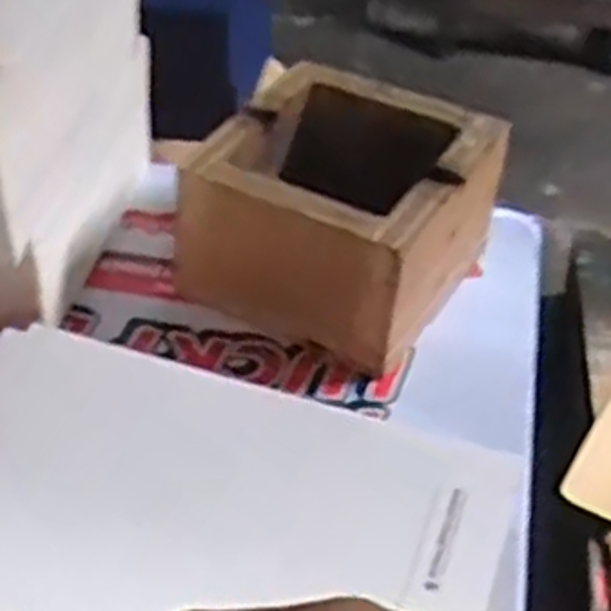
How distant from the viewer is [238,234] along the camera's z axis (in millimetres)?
532

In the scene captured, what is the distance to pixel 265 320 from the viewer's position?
562mm

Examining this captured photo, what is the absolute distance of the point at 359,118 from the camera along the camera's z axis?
0.591 metres

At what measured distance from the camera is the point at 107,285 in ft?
1.885

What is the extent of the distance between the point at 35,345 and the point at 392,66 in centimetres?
217.3

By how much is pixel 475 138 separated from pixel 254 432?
7.37 inches

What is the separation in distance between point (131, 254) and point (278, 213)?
0.416 ft

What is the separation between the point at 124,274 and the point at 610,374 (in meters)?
1.060

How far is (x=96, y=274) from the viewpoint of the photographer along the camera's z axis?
58.2cm

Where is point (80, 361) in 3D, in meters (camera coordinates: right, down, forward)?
(-0.097, 0.024, 0.470)

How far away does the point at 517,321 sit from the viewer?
0.587 m

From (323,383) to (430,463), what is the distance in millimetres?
87

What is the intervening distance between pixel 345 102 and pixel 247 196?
0.105 metres

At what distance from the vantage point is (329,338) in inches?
21.50

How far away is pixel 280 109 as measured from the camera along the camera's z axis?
0.565 m

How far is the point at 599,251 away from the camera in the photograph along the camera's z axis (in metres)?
1.786

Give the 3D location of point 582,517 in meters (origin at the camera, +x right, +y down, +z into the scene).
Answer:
(0.307, 0.239, 1.291)

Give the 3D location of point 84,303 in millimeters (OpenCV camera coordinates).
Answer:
(-114, -1, 566)
